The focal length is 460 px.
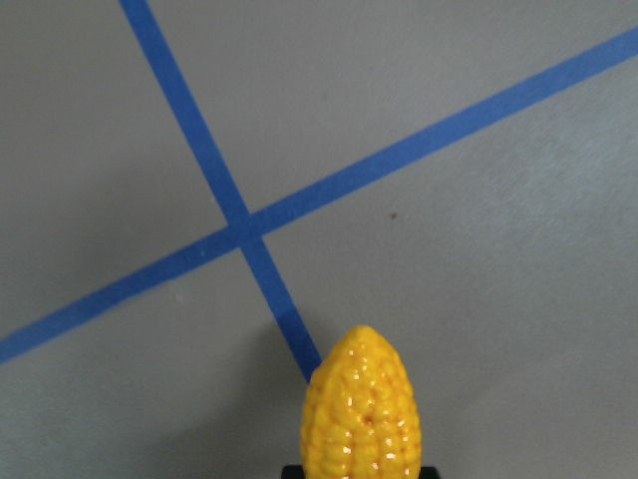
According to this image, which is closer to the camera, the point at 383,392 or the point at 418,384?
the point at 383,392

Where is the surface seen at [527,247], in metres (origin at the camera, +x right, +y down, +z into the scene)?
(0.084, 0.004, 0.186)

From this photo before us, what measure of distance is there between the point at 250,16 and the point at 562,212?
14.6 centimetres

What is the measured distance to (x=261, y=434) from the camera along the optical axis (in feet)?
0.641

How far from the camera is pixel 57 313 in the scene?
19.4cm

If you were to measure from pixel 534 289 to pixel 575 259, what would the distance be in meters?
0.020

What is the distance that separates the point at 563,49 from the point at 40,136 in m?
0.212

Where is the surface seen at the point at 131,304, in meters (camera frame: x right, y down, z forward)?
(-0.079, 0.028, 0.193)

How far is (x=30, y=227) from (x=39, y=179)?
2.0cm

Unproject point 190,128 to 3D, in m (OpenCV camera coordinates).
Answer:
(-0.052, -0.044, 0.186)

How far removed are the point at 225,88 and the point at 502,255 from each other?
130 millimetres

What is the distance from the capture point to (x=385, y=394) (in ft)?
0.455

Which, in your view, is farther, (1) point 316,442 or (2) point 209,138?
(2) point 209,138

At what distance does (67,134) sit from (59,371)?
0.100 meters

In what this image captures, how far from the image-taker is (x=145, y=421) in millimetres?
197

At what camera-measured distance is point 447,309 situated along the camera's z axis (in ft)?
0.620

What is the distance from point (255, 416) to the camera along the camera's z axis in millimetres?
195

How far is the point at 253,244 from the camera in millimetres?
189

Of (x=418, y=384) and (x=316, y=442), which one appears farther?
(x=418, y=384)

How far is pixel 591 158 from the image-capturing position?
182 millimetres

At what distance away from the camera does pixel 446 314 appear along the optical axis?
7.44 inches
